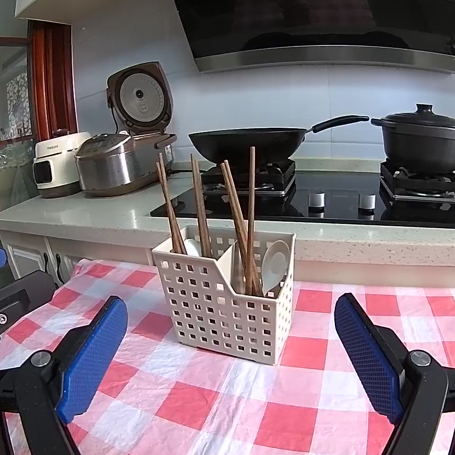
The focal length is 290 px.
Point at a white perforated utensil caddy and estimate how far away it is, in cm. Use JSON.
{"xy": [215, 318], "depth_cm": 33.0}
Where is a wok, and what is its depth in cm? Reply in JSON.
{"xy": [275, 144], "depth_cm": 64.1}
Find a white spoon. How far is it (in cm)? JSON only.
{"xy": [275, 265], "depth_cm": 35.1}
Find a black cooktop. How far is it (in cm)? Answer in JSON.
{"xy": [343, 187], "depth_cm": 70.6}
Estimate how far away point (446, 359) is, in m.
0.270
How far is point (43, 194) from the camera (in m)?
0.956
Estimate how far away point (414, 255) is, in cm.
39.5
